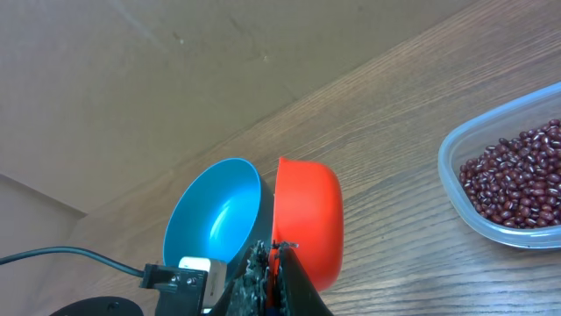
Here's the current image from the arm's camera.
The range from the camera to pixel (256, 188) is 0.41 m.
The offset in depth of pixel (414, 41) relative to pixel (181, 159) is -0.24 m.
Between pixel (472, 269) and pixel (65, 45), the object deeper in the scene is pixel (65, 45).
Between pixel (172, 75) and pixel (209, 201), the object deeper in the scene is pixel (172, 75).
